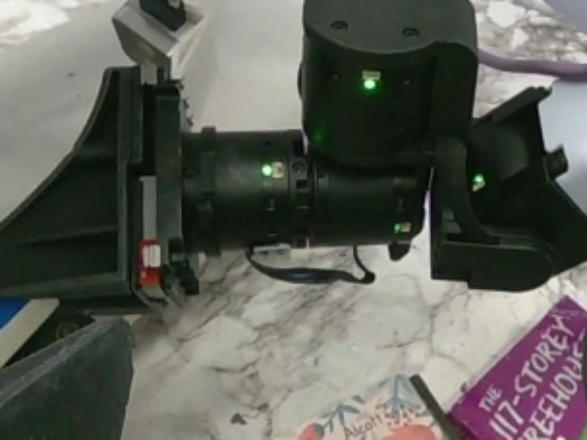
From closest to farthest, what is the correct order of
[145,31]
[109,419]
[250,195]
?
[109,419]
[250,195]
[145,31]

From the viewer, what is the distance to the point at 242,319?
1.645 feet

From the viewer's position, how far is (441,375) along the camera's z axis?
50.0cm

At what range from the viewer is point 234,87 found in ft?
1.794

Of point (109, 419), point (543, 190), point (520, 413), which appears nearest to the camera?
point (109, 419)

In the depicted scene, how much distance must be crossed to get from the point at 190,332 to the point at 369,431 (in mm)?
135

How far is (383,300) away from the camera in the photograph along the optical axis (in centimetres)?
53.1

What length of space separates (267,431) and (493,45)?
1.618 ft

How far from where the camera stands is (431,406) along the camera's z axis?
1.444 ft

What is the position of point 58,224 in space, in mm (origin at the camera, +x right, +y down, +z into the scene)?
(-99, 2, 340)

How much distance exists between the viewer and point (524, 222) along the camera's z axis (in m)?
0.328

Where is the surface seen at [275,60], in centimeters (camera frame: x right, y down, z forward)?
(-1.2, -11.9, 57.5)

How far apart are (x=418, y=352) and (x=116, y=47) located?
0.298m

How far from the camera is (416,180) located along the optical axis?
0.338m

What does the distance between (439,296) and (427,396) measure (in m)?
0.111

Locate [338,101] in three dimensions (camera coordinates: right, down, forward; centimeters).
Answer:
(1.8, -4.7, 30.0)

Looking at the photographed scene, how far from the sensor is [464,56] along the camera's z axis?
11.29 inches

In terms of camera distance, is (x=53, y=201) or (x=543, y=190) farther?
(x=53, y=201)

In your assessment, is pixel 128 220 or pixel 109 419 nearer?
pixel 109 419

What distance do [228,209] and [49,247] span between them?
0.253ft

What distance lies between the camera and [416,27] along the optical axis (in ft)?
0.950

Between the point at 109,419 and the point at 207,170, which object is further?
the point at 207,170

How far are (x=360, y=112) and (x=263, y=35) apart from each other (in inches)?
12.29
